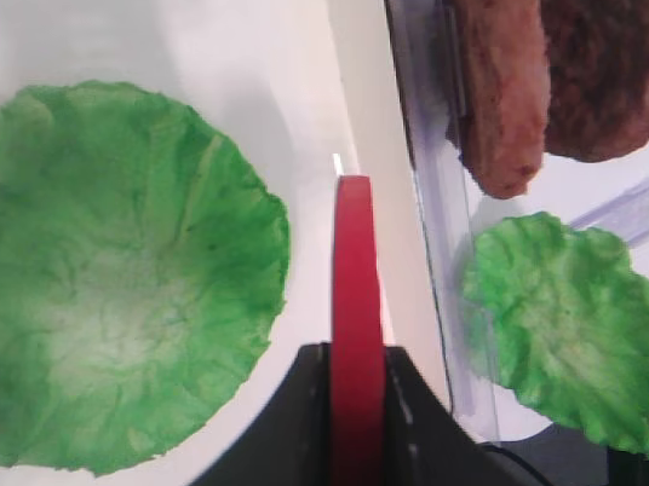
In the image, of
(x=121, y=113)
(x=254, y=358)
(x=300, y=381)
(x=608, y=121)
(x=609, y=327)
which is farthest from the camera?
(x=609, y=327)

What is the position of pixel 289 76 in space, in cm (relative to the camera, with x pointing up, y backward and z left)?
(5.8, -20.6, 1.2)

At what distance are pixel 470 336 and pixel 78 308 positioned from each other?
164 millimetres

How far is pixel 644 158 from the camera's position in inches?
12.31

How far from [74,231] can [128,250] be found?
0.016 m

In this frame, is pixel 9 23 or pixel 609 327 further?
pixel 609 327

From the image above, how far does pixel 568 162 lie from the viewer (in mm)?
284

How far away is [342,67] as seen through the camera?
0.697ft

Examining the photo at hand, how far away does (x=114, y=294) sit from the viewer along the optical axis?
17.6cm

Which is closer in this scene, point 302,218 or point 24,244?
point 24,244

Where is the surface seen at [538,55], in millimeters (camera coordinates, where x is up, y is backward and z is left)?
(49, -152, -56)

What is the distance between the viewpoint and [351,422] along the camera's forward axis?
0.300 ft

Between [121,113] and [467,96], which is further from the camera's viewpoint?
[467,96]

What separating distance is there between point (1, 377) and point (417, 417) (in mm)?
131

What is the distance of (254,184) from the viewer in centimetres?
18.5

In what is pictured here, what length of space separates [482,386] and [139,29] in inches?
8.01

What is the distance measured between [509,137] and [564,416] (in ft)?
0.588

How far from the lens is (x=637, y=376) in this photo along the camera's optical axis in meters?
0.240

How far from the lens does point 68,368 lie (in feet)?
0.579

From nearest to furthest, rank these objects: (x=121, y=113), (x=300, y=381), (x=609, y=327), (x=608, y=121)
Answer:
(x=300, y=381)
(x=121, y=113)
(x=608, y=121)
(x=609, y=327)

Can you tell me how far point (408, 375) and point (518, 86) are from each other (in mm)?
90

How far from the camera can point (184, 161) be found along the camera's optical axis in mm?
171

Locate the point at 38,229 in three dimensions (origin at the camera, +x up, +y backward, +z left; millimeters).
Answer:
(4, -161, 76)
